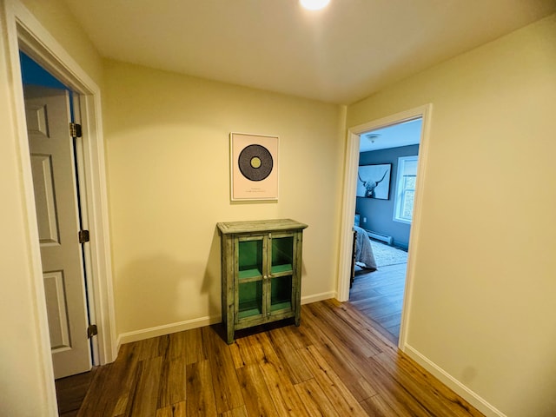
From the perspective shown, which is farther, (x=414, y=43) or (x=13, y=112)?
(x=414, y=43)

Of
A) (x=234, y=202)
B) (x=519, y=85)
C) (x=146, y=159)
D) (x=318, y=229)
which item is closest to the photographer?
(x=519, y=85)

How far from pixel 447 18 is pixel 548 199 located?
1076mm

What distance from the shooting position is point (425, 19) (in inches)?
46.9

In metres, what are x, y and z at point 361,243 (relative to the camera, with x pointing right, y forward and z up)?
(1.37, 3.67, -0.58)

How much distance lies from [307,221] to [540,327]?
176cm

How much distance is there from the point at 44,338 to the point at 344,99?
2710mm

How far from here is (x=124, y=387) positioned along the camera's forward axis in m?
1.52

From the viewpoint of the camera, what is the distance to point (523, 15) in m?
1.14

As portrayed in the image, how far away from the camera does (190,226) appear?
6.64ft

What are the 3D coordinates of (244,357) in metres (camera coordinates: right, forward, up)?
(-0.27, 1.81, -1.20)

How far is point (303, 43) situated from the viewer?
4.67 feet

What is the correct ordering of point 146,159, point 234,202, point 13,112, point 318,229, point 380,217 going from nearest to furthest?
point 13,112 < point 146,159 < point 234,202 < point 318,229 < point 380,217

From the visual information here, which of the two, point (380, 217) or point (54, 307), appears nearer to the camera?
point (54, 307)

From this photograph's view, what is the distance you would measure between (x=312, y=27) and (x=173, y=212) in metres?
1.68

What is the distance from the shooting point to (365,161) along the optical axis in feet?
20.4

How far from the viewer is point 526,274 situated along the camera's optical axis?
1238 millimetres

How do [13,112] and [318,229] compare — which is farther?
[318,229]

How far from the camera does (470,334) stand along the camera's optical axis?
1.48 meters

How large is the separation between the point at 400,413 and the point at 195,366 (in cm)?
143

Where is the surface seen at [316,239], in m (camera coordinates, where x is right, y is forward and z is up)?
(0.45, 2.59, -0.36)

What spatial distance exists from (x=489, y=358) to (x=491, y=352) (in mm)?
43

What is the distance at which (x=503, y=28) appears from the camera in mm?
1229
